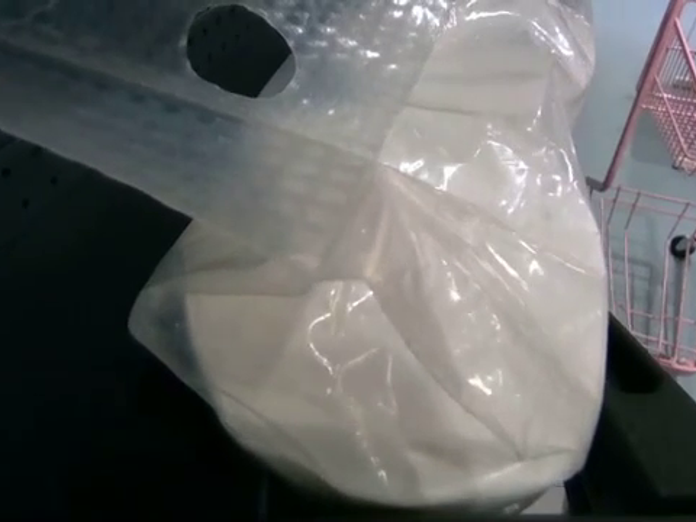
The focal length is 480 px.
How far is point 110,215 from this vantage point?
323mm

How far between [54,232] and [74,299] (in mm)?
57

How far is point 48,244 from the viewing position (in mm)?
301

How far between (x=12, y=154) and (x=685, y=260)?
5.616 feet

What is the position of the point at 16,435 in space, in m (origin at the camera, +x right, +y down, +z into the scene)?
(-0.161, 0.085, 0.229)

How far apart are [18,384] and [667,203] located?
1.907 meters

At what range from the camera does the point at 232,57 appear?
45.1cm

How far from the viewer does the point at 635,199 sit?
5.366 feet

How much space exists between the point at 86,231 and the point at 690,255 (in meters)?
1.704

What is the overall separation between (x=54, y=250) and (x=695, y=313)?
155.4 centimetres

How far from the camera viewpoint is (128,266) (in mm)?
301

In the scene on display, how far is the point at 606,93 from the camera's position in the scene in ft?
7.003

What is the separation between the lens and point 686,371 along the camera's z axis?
116.4 cm

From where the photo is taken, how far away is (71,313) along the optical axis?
0.902 feet

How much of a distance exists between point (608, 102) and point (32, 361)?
2342 mm

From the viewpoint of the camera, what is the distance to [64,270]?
0.957 ft

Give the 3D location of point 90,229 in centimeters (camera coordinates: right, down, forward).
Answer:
(-17.0, -2.0, 31.3)

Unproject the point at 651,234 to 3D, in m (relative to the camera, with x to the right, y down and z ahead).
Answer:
(0.971, -0.085, 1.537)
